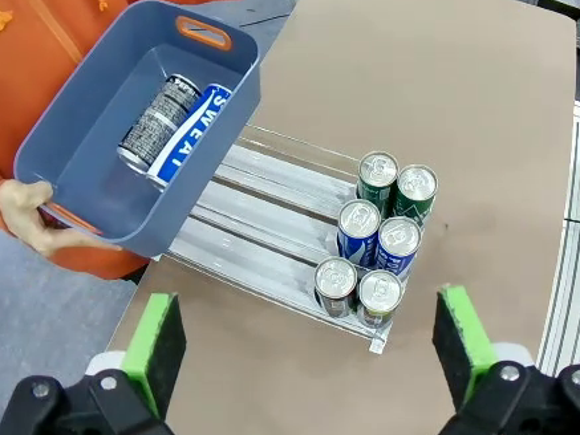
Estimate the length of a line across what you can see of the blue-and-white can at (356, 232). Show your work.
Real size ≈ 4.8 cm
Opposite edges: (338, 230), (378, 235)
Apparent size = √((378 - 338)² + (235 - 230)²) = 40 px
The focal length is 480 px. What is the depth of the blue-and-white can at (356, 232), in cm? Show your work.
Distance = focal length × real size / apparent size = 480 × 4.8 / 40 = 57.6 cm
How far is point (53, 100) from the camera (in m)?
0.495
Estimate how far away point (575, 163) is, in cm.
89.1
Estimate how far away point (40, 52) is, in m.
0.499
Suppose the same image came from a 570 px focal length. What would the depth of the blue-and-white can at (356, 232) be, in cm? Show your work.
Distance = focal length × real size / apparent size = 570 × 4.8 / 40 = 68.4 cm
